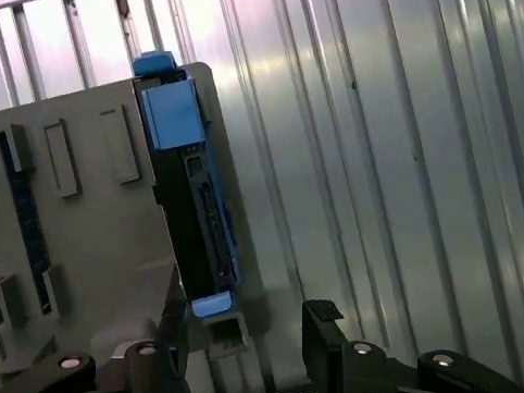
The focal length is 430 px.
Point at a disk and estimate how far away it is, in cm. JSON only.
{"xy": [190, 201], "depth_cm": 18.4}
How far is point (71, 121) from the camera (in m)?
0.329
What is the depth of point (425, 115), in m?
0.344
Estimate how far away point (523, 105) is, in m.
0.345
